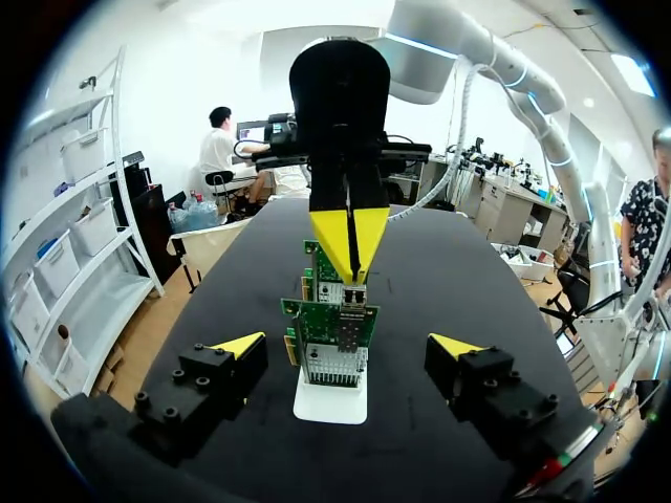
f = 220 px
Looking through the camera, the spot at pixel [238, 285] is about 14.0 inches away.
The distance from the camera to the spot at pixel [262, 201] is 94.2 inches.
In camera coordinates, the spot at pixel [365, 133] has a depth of 5.9 inches.
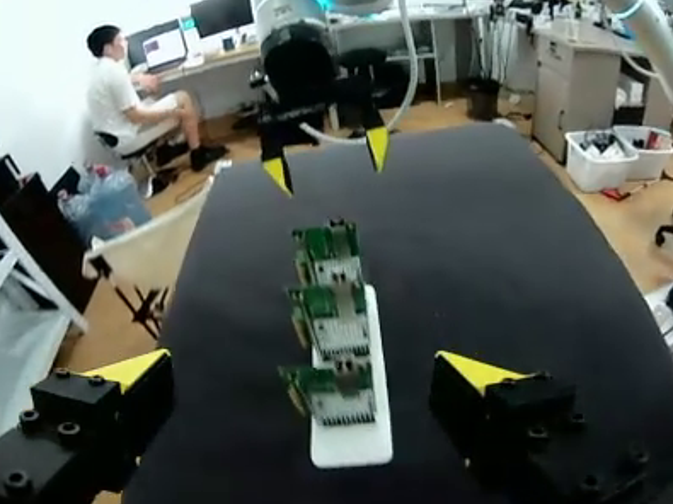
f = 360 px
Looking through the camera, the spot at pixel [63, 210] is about 60.6 inches away.
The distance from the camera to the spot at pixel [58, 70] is 68.7 inches.
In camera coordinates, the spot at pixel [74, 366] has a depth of 51.2 inches.
